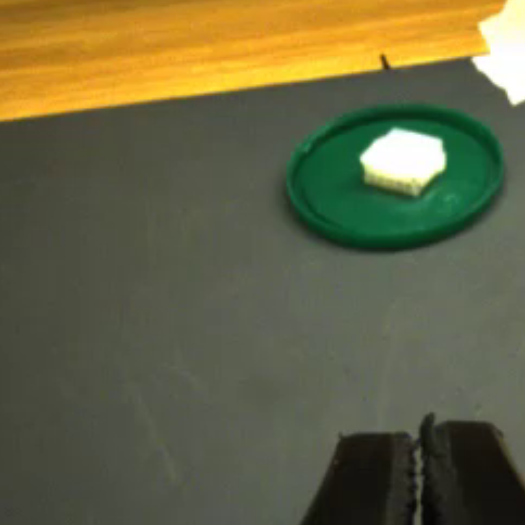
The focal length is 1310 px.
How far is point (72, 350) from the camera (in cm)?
38.6
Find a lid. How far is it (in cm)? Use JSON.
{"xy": [465, 176], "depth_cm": 42.1}
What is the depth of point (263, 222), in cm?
42.1
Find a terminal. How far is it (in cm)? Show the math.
Pixel: (402, 159)
Endpoints: (366, 152), (442, 171)
Span in pixels = sqrt((442 - 366)^2 + (171 - 152)^2) = 78 px
Actual span ≈ 2.7 cm
Depth = focal length * actual span / span in pixels = 1310 * 2.7 / 78 = 45.3 cm
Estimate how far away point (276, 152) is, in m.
0.446
